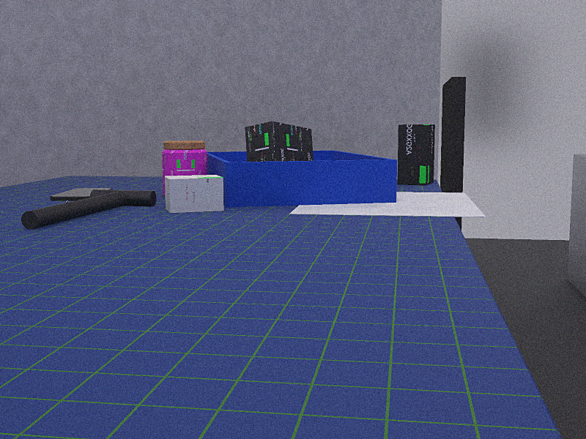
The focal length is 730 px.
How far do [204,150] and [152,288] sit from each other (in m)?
0.748

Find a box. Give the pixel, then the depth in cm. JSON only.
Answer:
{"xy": [416, 154], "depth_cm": 160.7}

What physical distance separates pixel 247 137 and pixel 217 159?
0.079m

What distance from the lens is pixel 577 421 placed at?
2.254 metres

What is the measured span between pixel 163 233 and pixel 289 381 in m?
0.560

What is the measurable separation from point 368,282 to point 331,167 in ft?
1.985

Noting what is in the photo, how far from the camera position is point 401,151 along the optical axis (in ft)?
5.310

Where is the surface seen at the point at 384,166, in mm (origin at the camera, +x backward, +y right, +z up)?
(-1263, 158, 92)

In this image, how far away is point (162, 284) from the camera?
2.138 feet

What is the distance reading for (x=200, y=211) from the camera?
1155mm

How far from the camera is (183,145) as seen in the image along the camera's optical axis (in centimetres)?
132.7

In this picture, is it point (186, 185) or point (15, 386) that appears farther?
point (186, 185)

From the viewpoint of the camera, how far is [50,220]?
1.000m

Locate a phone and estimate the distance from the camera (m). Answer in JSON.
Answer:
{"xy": [75, 194], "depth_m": 1.359}

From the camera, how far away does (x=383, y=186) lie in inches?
49.89

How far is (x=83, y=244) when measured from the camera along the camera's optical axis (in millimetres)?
864

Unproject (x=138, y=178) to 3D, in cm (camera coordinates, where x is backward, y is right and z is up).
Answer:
(-180.9, -38.3, 10.1)

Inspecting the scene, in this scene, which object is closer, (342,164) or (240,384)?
(240,384)

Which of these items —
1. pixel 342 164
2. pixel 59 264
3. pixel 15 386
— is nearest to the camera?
pixel 15 386
